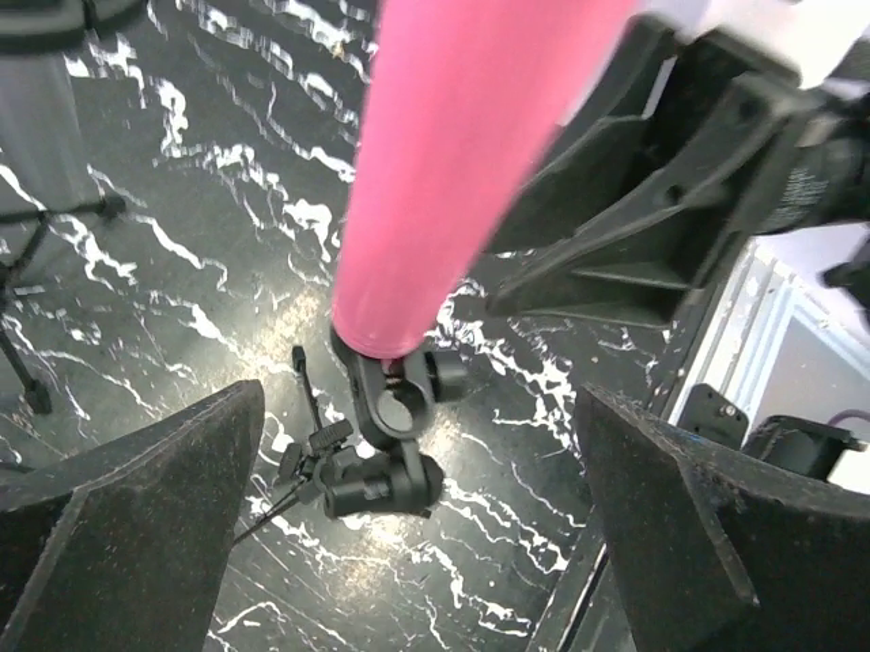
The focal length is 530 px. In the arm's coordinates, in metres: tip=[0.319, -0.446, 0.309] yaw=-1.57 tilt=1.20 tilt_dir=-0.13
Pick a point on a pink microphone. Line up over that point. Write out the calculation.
Pink microphone: at (476, 80)
Going straight down, the gripper lands at: (405, 402)
Offset right in the image: about -0.018 m (measured in the arm's xy plane; from this camera angle, the point appears right of the landing spot)
Offset up in the image: about 0.032 m
Image right, in the arm's axes = (cos(yaw), sin(yaw)) = (cos(-1.57), sin(-1.57)) = (0.001, -1.000)
Image up, in the arm's axes = (-sin(yaw), cos(yaw)) = (1.000, 0.001)
Move = offset right * image right + offset up * image up = -0.018 * (0.001, -1.000) + 0.032 * (1.000, 0.001) = (0.032, 0.018) m
Goal = tip + move = (0.319, -0.446) + (0.032, 0.018) = (0.351, -0.428) m
Distance to move = sqrt(0.032^2 + 0.018^2) = 0.037 m
Lined up to begin with (within 0.02 m)? 0.037 >= 0.02, so no
